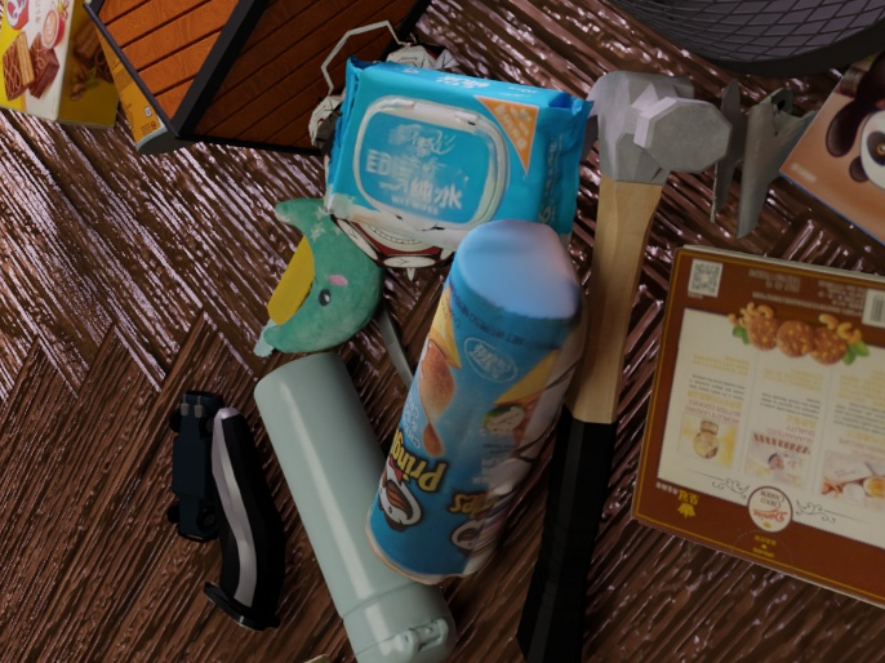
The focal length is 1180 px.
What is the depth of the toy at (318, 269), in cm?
77.9
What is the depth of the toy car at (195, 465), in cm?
88.7
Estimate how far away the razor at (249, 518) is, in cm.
84.2
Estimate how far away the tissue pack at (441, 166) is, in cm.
63.7
